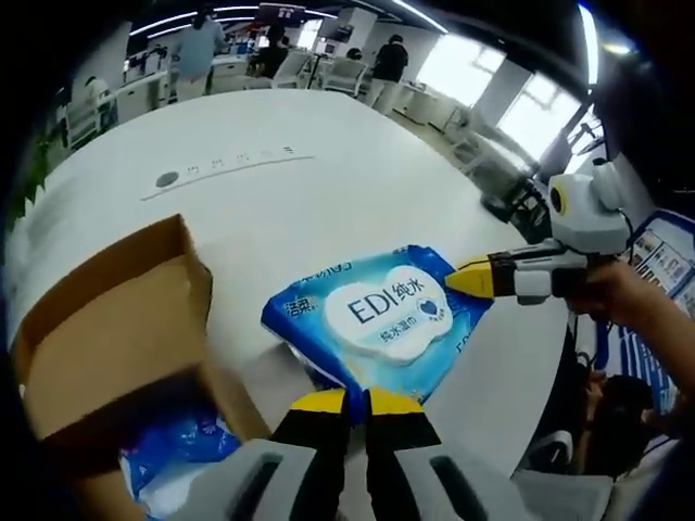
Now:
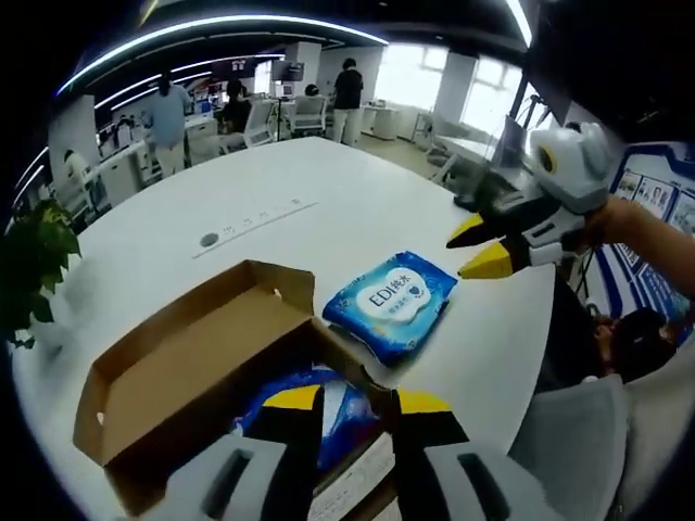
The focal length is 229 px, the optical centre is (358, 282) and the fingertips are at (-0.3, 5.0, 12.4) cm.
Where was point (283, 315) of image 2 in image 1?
[181, 322]
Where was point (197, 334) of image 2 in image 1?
[108, 310]
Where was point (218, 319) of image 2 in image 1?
[132, 293]
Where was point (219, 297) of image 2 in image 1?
[141, 261]
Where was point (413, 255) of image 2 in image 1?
[433, 253]
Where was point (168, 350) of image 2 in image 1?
[83, 321]
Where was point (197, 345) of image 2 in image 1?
[106, 326]
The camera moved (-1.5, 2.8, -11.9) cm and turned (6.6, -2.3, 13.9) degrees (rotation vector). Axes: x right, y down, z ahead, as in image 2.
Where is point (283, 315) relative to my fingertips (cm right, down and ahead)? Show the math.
In image 1: (181, 322)
Lens distortion: too large to triangulate
Depth: about 21.1 cm
Right of the camera: about -7.2 cm
Down from the camera: about 3.1 cm
Offset = (right, down, depth) - fingertips = (-7.2, 3.1, 21.1) - (-0.3, 5.0, 12.4) = (-6.9, -1.9, 8.7) cm
Is that point where the fingertips would close? no
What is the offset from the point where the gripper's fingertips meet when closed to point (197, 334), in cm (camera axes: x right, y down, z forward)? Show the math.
In image 1: (108, 310)
Lens distortion: too large to triangulate
Depth: about 21.6 cm
Right of the camera: about -19.0 cm
Down from the camera: about 6.1 cm
Offset = (right, down, depth) - fingertips = (-19.0, 6.1, 21.6) - (-0.3, 5.0, 12.4) = (-18.7, 1.1, 9.2) cm
Is that point where the fingertips would close? no
